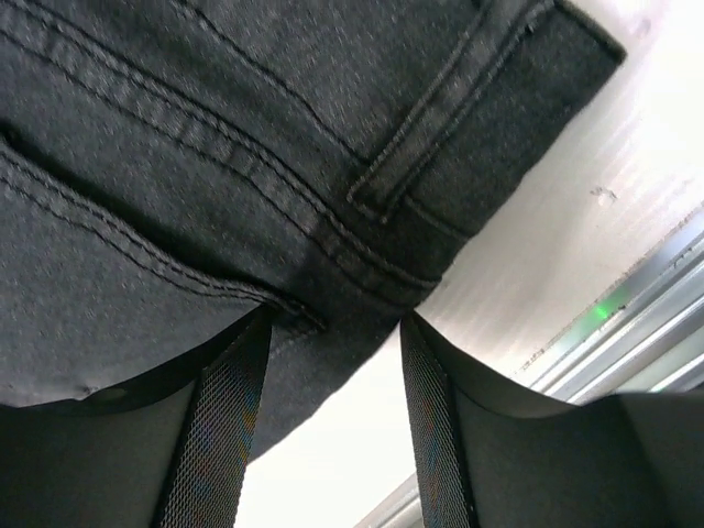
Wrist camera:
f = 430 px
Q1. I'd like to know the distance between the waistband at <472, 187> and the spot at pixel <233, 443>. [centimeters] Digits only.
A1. 8.9

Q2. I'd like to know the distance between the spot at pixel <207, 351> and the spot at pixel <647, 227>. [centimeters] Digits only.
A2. 12.2

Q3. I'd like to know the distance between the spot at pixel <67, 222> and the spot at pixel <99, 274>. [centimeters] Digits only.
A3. 1.7

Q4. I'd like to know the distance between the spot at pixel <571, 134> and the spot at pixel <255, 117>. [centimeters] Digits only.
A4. 8.0

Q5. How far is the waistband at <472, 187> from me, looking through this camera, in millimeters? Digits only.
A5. 111

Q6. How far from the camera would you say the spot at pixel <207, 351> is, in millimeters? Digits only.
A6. 104

